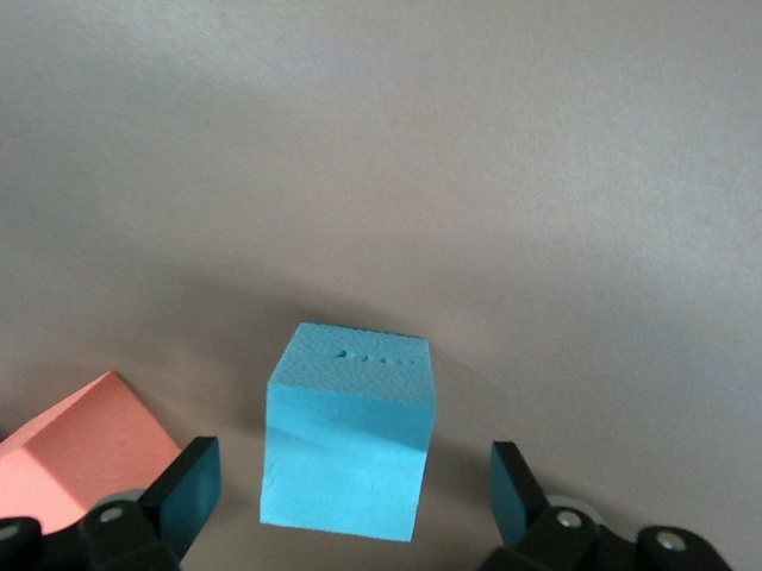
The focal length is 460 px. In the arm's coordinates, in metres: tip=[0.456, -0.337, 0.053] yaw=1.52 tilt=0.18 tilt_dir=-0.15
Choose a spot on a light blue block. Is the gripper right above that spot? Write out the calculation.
Light blue block: at (348, 431)
Going straight down, the gripper lands at: (356, 463)
Gap right in the picture: about -0.003 m
Gap up in the picture: about 0.014 m
Picture right, in the arm's axes = (cos(yaw), sin(yaw)) = (cos(1.52), sin(1.52)) = (0.051, 0.999)
Picture up, in the arm's axes = (-sin(yaw), cos(yaw)) = (-0.999, 0.051)
Move = gap right * picture right + gap up * picture up = -0.003 * (0.051, 0.999) + 0.014 * (-0.999, 0.051) = (-0.014, -0.002) m
New position = tip + move = (0.456, -0.337) + (-0.014, -0.002) = (0.442, -0.339) m
Distance to move = sqrt((-0.014)^2 + (-0.002)^2) = 0.014 m
Lined up (within 0.02 m)? 0.014 < 0.02, so yes
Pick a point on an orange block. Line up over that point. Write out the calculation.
Orange block: at (73, 451)
Going straight down, the gripper lands at: (356, 463)
Gap right in the picture: about -0.115 m
Gap up in the picture: about -0.004 m
Picture right, in the arm's axes = (cos(yaw), sin(yaw)) = (cos(1.52), sin(1.52)) = (0.051, 0.999)
Picture up, in the arm's axes = (-sin(yaw), cos(yaw)) = (-0.999, 0.051)
Move = gap right * picture right + gap up * picture up = -0.115 * (0.051, 0.999) + (-0.004) * (-0.999, 0.051) = (-0.002, -0.115) m
New position = tip + move = (0.456, -0.337) + (-0.002, -0.115) = (0.454, -0.452) m
Distance to move = sqrt((-0.002)^2 + (-0.115)^2) = 0.115 m
Already lined up (within 0.02 m)? 0.115 >= 0.02, so no
